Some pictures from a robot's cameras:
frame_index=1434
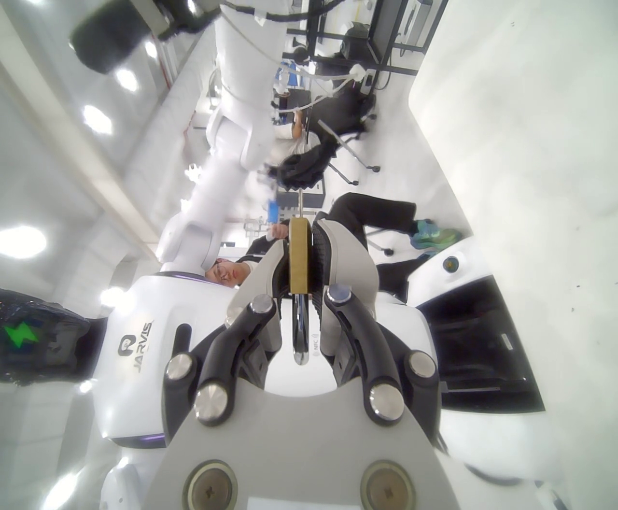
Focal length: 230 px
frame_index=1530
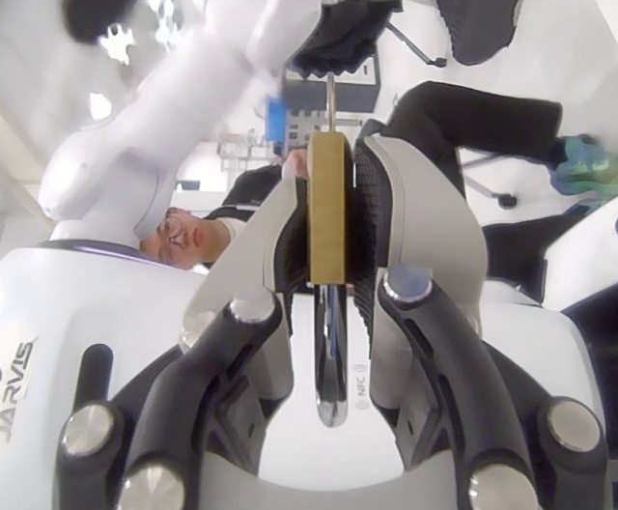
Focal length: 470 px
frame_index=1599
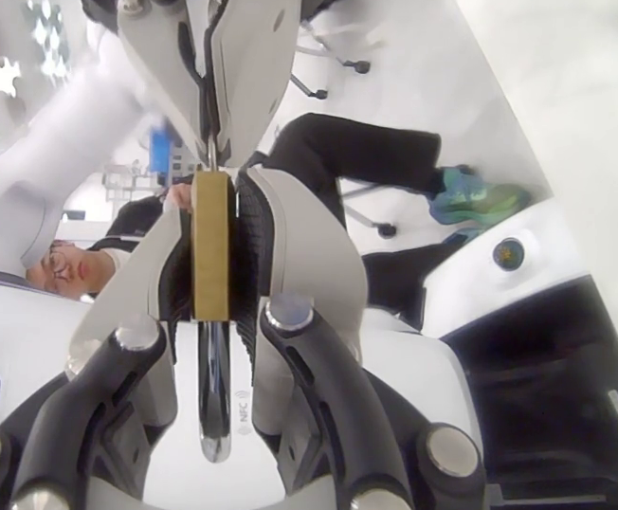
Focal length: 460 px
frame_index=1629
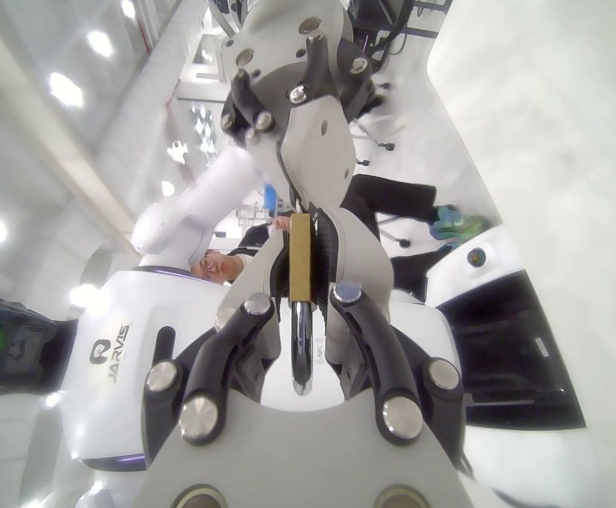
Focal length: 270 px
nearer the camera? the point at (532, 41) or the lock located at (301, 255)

lock located at (301, 255)

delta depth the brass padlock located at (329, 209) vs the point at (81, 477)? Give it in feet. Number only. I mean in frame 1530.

0.1

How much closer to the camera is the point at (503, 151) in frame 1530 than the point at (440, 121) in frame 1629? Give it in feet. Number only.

0.9

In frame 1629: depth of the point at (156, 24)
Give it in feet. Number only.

13.2

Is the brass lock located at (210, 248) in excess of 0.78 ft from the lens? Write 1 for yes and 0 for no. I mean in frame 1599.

0

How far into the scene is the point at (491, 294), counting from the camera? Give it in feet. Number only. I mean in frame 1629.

2.2

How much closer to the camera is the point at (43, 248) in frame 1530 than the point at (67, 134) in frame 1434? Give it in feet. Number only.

8.0

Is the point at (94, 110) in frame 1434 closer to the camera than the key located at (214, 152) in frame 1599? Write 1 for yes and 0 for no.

0

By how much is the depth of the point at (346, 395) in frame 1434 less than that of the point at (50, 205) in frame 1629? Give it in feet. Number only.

11.7

